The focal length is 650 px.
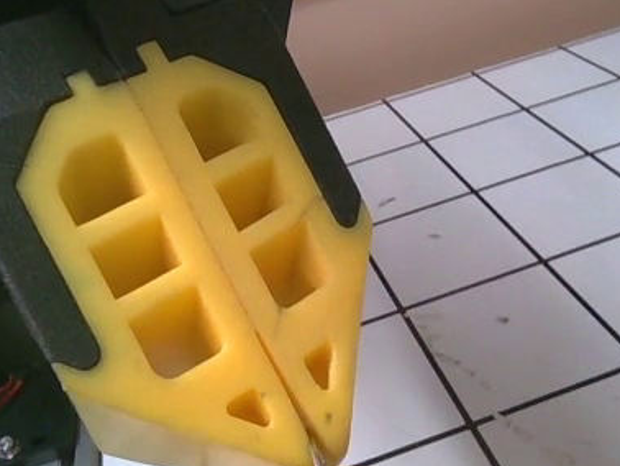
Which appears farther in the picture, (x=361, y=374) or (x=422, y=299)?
(x=422, y=299)

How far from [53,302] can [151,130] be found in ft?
0.089

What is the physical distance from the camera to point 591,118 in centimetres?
56.2

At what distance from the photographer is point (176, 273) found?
88 mm

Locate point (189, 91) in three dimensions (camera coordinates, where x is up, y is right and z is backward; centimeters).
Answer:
(2.0, -1.7, -9.4)

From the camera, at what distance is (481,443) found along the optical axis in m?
0.322

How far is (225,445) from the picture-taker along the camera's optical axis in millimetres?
85

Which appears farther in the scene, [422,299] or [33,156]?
[422,299]

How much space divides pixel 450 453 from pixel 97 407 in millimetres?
274

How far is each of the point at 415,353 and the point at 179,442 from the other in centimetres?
30.9

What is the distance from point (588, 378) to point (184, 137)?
1.031ft

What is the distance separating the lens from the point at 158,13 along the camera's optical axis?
96 mm

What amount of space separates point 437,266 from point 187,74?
36.7 cm

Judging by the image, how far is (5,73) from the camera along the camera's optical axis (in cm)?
8.8

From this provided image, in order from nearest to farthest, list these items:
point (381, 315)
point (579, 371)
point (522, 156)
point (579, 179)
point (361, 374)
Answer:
point (579, 371) < point (361, 374) < point (381, 315) < point (579, 179) < point (522, 156)

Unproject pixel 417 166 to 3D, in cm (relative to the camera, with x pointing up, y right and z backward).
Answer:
(5.6, 9.2, -55.7)

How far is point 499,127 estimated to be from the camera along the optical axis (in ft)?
1.916

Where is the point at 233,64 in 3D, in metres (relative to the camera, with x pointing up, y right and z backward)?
(0.025, -0.011, -0.098)

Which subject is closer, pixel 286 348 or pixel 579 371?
pixel 286 348

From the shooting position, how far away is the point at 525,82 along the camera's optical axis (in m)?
0.643

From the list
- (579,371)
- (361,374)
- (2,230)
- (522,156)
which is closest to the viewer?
(2,230)

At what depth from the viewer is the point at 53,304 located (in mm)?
81

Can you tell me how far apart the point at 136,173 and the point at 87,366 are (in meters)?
0.027
